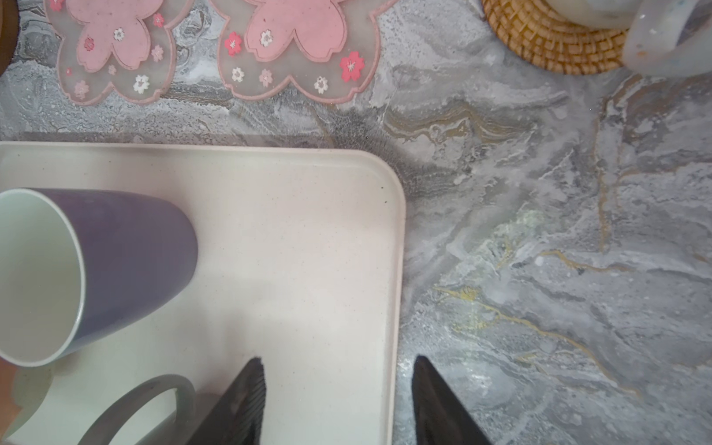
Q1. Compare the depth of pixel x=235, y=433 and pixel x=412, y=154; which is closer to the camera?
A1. Pixel x=235, y=433

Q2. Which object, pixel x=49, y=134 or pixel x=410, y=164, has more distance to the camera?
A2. Pixel x=49, y=134

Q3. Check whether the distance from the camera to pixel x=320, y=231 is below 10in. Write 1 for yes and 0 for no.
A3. 1

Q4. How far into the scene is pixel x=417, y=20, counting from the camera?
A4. 7.3in

